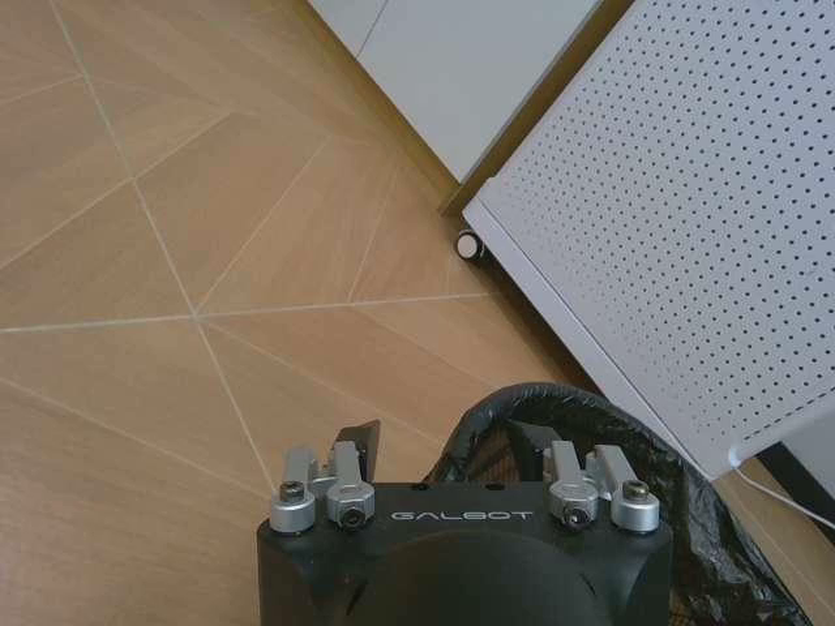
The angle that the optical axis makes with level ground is 33°.
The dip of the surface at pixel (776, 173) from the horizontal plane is 90°.
